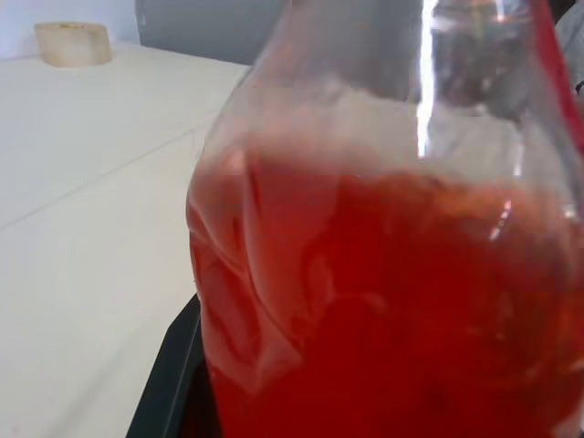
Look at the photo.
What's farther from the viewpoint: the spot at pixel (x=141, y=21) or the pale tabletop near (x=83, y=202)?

Measured from the camera, the farther of the spot at pixel (x=141, y=21) and the pale tabletop near (x=83, y=202) is the spot at pixel (x=141, y=21).

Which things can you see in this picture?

A clear plastic-wrapped red item, a pale tabletop, a small tan roll and a dark gripper part

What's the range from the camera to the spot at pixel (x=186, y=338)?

The camera's distance to the spot at pixel (x=186, y=338) comes out to 6.8 centimeters.

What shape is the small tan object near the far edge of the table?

Short and cylindrical

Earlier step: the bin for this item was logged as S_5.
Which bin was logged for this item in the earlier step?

S_5

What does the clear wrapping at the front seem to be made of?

Thin, shiny clear plastic

